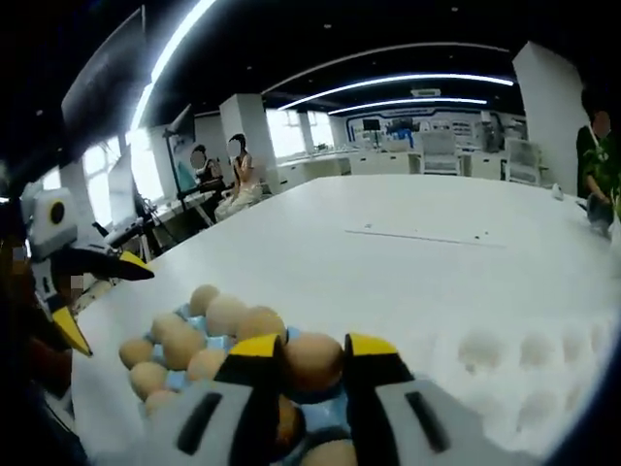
The distance of the surface at <230, 226> from the surface at <384, 322> is about 51 centimeters.
The distance of the surface at <150, 182> from the surface at <391, 231> is about 469 centimeters.
The real-world distance between the surface at <415, 164> and the surface at <175, 229> is approximately 286 centimeters.
